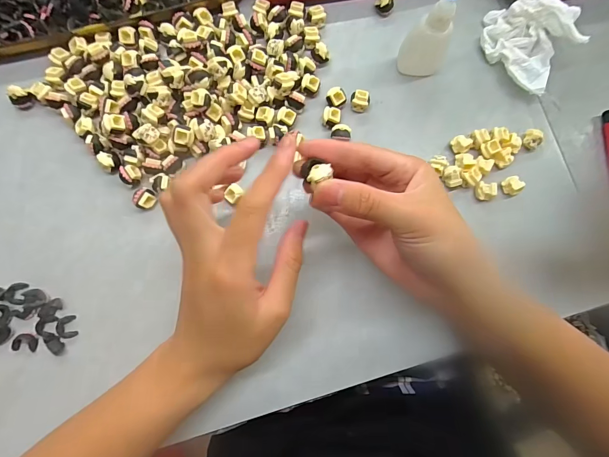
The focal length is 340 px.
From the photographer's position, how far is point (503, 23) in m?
0.296

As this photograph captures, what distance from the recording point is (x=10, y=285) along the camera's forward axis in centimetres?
26.2

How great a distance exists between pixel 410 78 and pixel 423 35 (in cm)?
4.4

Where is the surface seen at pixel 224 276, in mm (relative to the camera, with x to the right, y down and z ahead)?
(-42, 26, 186)

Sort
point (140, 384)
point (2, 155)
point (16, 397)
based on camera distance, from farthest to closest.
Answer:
point (2, 155)
point (16, 397)
point (140, 384)

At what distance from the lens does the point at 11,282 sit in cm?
26.4

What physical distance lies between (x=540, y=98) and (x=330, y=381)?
12.04 inches

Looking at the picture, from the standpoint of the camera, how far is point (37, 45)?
0.287m

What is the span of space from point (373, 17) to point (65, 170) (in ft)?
0.970

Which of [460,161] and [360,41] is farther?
[360,41]

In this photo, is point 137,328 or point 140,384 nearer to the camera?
point 140,384

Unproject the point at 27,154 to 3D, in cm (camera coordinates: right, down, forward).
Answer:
(-22.3, -6.0, 28.4)

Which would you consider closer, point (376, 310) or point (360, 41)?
point (376, 310)

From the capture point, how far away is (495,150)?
276mm

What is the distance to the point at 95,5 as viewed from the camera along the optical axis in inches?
11.21

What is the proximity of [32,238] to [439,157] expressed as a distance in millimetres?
328

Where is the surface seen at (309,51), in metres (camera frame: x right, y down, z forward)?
(0.005, -0.154, 0.299)

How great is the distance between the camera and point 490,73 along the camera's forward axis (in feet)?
0.998

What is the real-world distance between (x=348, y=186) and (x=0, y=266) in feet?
0.889

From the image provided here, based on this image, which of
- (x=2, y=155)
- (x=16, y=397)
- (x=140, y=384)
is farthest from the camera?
(x=2, y=155)

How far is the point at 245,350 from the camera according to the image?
0.674ft

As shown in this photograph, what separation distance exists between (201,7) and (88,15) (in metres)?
0.090

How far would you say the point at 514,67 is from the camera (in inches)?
11.22
